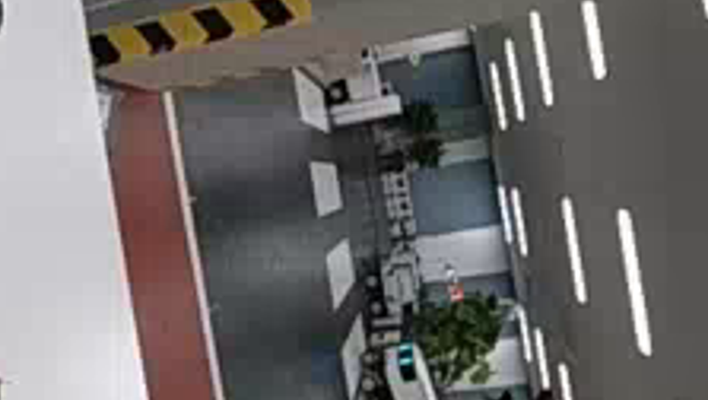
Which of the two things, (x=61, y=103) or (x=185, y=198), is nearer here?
(x=61, y=103)

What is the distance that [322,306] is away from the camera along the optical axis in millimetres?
6168

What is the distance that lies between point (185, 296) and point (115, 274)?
102.22 inches

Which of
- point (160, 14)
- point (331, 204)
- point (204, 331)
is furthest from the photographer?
point (331, 204)

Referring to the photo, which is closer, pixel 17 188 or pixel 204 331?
pixel 17 188

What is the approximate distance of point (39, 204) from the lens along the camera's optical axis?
16.35 inches

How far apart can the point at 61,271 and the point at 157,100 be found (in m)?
2.732

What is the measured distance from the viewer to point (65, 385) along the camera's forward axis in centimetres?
41.1

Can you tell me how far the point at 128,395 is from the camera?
0.490 meters

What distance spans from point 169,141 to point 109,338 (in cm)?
273.0

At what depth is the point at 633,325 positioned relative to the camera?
6.617m

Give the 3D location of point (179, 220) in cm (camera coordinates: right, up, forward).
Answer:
(-80.0, -9.4, 306.9)

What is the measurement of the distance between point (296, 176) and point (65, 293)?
559.4 centimetres

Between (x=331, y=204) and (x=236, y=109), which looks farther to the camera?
(x=331, y=204)

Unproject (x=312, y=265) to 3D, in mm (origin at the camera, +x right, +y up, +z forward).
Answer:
(-380, -573, 6061)

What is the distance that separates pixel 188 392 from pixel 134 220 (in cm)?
83.2

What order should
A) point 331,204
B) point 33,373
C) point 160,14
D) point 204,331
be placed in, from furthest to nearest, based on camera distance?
point 331,204, point 204,331, point 160,14, point 33,373

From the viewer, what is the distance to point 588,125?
23.204 feet

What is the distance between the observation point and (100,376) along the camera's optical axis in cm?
45.5

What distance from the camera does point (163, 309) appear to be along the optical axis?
2.747 metres

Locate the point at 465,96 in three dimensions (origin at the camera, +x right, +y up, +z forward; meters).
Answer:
(1.710, 1.632, 11.154)

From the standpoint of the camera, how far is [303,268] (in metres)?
5.634

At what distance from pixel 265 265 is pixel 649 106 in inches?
118.94
